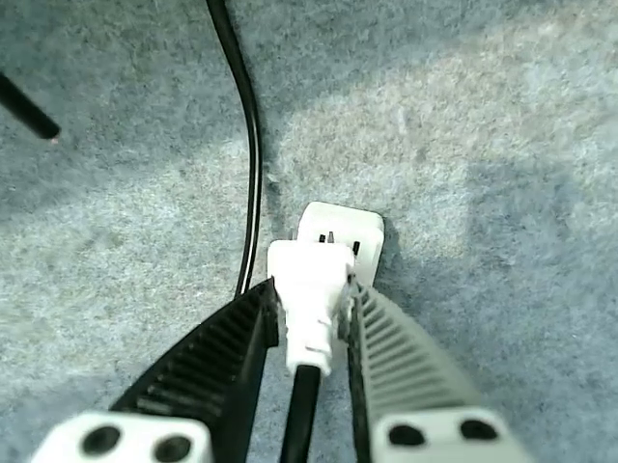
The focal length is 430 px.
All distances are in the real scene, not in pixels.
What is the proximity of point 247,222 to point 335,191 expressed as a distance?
1.40 inches

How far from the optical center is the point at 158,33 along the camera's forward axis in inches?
5.79

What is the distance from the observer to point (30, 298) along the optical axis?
184 millimetres

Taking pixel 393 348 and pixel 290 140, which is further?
pixel 290 140

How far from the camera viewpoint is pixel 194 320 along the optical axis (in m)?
0.19

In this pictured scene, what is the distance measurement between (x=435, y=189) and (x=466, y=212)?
16mm

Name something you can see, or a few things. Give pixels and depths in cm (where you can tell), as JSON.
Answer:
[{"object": "black cable", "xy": [255, 145]}, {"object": "white outlet socket", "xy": [344, 228], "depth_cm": 15.7}, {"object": "white two-prong plug", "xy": [305, 299], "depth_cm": 12.5}]

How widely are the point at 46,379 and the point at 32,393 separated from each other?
0.039ft

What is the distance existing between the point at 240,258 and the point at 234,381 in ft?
0.28

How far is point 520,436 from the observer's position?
206 millimetres

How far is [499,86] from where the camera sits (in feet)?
0.49

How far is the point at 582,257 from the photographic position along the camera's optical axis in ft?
0.56

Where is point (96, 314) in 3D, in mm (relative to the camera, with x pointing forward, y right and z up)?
(186, -91, -35)

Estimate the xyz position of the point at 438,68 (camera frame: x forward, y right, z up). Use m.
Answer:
(0.148, 0.044, 0.055)

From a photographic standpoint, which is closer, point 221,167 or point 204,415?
point 204,415

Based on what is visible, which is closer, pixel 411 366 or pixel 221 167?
pixel 411 366

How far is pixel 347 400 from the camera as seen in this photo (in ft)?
0.66

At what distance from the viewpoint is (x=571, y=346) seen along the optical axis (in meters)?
0.19
